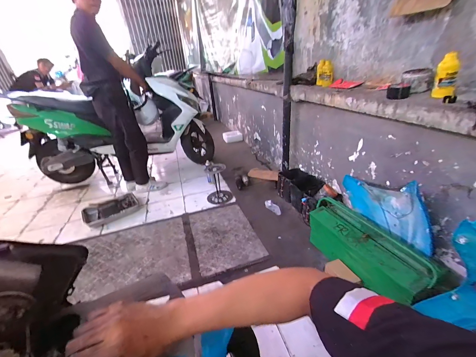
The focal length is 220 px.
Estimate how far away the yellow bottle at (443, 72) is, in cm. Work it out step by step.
Edges: (449, 52), (443, 98)
Physical size ≈ 17.7 cm
Size in the image = √((449 − 443)² + (98 − 52)²) = 46 px
Depth = focal length × physical size / size in the image = 220 × 17.7 / 46 = 84.7 cm
